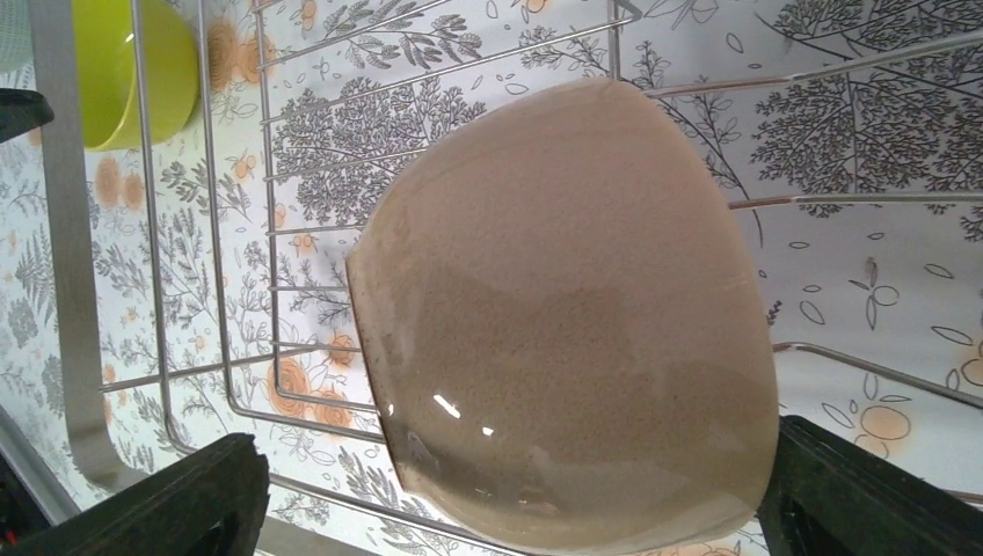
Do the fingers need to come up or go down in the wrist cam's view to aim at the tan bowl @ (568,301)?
Up.
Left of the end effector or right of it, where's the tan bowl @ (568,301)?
Right.
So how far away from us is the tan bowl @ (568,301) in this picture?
Roughly 0.081 m.
